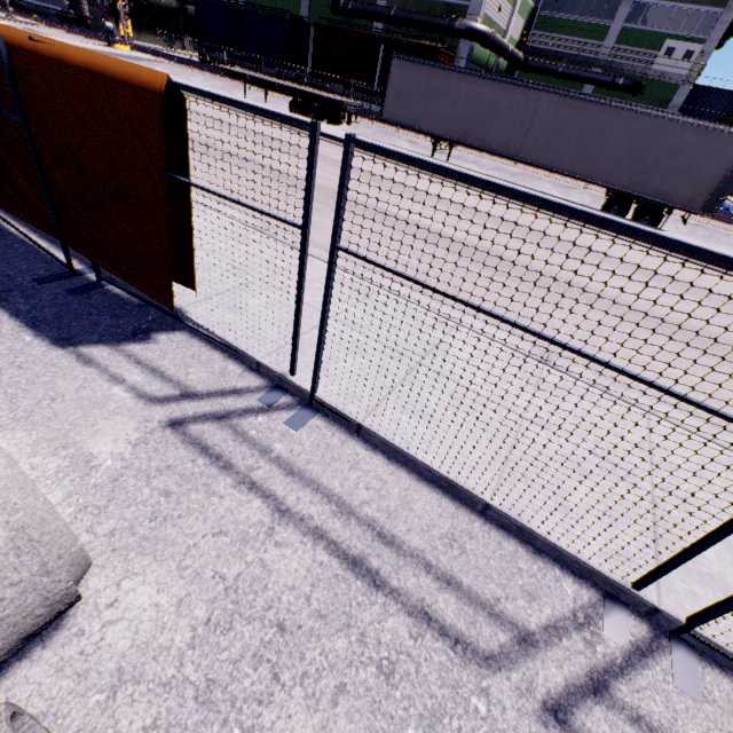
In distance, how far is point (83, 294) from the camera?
4227 mm

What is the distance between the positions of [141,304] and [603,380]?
5.73 m

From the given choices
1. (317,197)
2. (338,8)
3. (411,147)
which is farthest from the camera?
(338,8)

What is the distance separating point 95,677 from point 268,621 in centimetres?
84

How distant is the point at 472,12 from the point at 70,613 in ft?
127

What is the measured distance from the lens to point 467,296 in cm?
659

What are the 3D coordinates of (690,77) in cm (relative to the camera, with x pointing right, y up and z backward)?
(2788, 2492, -3158)

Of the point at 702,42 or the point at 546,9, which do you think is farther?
the point at 546,9

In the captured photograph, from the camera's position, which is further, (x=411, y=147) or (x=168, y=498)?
(x=411, y=147)

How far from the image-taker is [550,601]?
255 centimetres

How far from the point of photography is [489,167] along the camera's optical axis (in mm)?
22250

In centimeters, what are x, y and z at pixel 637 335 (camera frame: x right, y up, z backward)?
(495, 58, -670)

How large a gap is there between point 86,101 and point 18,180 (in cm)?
202

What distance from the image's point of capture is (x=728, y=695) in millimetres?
2312

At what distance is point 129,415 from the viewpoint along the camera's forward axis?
10.1ft

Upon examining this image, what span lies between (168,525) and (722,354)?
9.08m

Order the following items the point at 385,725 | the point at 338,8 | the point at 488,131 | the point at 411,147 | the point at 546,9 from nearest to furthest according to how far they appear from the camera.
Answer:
the point at 385,725 < the point at 488,131 < the point at 411,147 < the point at 338,8 < the point at 546,9

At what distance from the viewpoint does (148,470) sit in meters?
2.73

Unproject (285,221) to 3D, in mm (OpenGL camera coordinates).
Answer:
(-614, 1102, -2787)

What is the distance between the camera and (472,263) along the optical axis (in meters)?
7.94

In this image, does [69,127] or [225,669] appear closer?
[225,669]

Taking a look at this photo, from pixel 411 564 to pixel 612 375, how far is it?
4.52m

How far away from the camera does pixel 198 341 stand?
398cm
